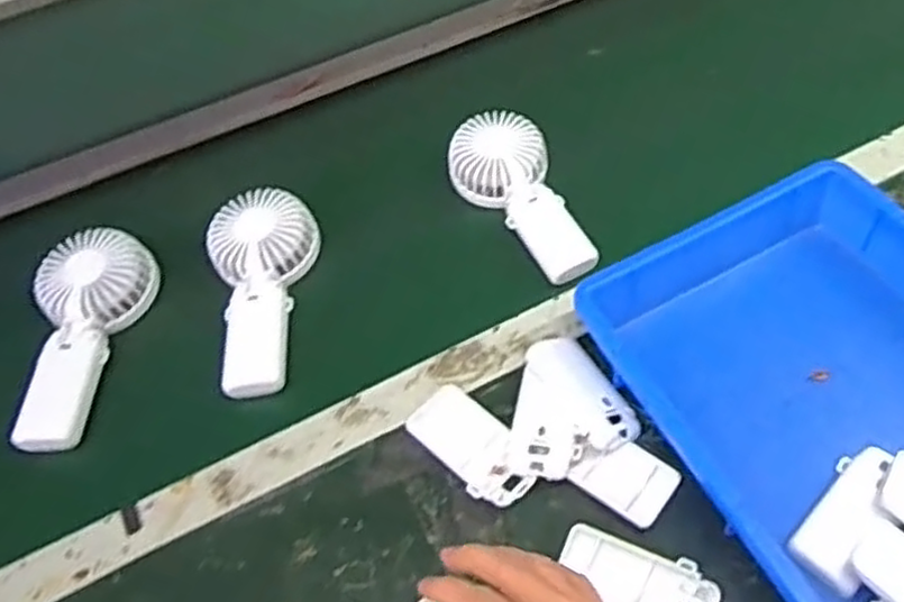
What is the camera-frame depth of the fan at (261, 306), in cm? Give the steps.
Edges: (257, 188), (278, 392)
Real size across the view: about 16.7 cm
Size in the image = sqrt((278 - 257)^2 + (392 - 188)^2) = 205 px
Focal length: about 780 px
Depth = focal length * real size / size in the image = 780 * 16.7 / 205 = 63.5 cm
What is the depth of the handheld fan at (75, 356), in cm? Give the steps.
Edges: (127, 232), (15, 448)
Real size across the view: about 19.3 cm
Size in the image = sqrt((127 - 15)^2 + (448 - 232)^2) = 243 px
Depth = focal length * real size / size in the image = 780 * 19.3 / 243 = 62.0 cm
